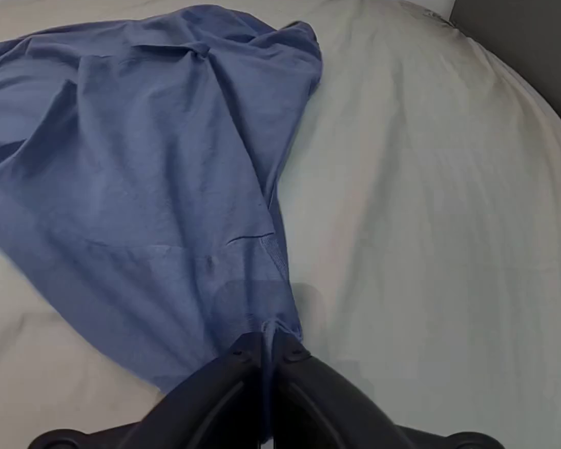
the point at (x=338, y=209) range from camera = 19 cm
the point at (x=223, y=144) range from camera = 19 cm
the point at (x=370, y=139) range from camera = 24 cm
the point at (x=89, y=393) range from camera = 10 cm
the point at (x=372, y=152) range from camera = 23 cm
